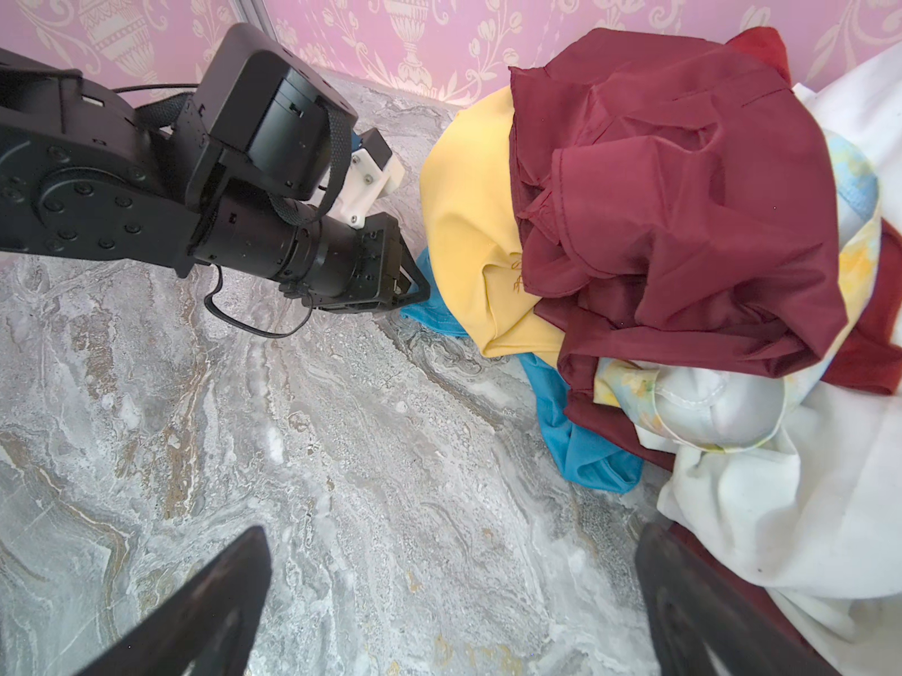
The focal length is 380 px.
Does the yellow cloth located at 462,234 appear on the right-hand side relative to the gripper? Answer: yes
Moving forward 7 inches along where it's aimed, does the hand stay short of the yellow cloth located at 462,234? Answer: yes
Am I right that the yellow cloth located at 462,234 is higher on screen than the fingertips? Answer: yes
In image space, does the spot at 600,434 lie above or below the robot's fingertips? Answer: above
